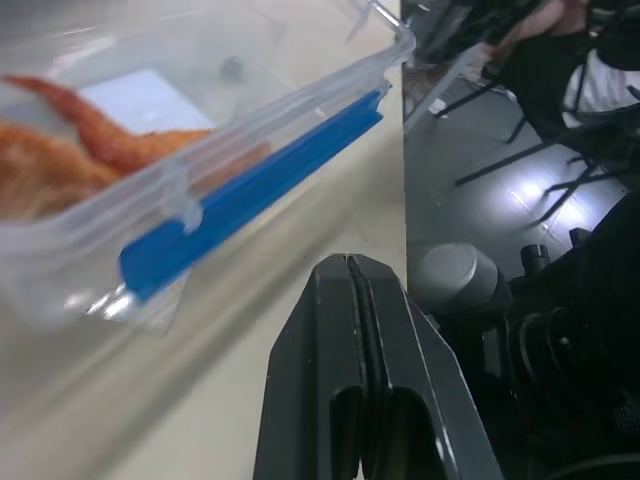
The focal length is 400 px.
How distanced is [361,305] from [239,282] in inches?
6.07

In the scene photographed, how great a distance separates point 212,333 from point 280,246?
2.77 inches

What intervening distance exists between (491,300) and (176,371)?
37.9cm

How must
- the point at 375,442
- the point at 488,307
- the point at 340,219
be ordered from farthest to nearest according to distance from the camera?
the point at 488,307, the point at 340,219, the point at 375,442

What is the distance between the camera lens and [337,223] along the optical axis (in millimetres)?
276

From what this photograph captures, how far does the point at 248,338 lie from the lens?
7.88 inches

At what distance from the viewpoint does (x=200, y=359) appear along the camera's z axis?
0.604 ft

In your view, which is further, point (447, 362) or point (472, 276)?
point (472, 276)

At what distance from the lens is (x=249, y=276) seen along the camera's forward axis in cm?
22.1

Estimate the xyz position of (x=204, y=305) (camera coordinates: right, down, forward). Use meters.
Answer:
(-0.058, 0.032, 0.199)

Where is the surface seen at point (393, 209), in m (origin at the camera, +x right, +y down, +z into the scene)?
(0.058, -0.025, 0.314)

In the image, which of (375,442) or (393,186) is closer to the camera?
(375,442)

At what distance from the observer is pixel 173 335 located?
0.184 meters

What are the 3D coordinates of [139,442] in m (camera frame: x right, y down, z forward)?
(-0.073, 0.081, 0.157)

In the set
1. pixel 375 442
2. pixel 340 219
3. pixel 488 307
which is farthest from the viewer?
pixel 488 307

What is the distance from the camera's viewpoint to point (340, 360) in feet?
0.200

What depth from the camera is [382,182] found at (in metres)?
0.325

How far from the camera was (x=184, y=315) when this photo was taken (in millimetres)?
191

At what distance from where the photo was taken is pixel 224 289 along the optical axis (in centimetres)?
20.9

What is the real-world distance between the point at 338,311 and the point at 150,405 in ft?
0.445

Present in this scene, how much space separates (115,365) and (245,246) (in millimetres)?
92

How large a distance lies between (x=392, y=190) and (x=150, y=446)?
0.809 feet
